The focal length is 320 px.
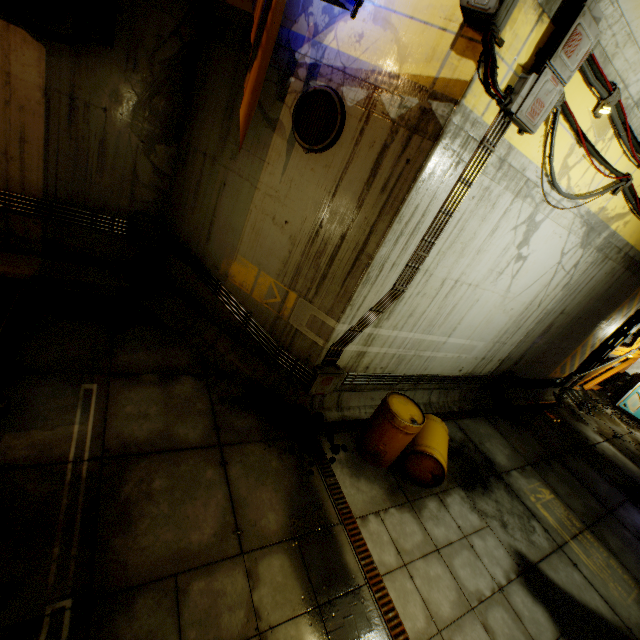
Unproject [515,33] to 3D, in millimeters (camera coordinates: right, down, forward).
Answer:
(2170, -3181, 3553)

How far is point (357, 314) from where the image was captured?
5324 mm

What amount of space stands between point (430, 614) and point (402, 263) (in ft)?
15.8

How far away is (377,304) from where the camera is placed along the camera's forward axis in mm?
5324

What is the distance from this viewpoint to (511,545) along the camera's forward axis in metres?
5.68

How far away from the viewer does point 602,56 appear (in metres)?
4.18

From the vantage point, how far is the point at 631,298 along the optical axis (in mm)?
9914

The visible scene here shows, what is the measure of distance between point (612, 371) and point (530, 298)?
11893 mm

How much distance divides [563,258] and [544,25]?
15.3ft

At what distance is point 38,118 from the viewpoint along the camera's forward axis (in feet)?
16.1

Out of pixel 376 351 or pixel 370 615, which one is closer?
pixel 370 615

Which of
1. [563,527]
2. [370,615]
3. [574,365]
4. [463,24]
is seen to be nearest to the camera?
[463,24]

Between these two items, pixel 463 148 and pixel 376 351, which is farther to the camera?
pixel 376 351

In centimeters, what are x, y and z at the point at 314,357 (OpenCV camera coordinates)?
(-10, 66, 566)

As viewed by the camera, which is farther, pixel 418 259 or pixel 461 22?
pixel 418 259

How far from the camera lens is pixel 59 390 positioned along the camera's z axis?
14.9ft

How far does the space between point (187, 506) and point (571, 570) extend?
6.82m

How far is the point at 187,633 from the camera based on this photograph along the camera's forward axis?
312 cm

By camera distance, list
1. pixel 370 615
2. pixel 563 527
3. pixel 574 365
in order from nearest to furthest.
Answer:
pixel 370 615, pixel 563 527, pixel 574 365

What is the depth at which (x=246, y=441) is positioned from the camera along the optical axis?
5.15 m

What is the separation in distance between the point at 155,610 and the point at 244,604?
2.93 ft

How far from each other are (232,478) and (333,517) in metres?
1.59

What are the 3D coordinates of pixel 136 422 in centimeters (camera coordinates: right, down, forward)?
(-266, 149, 464)
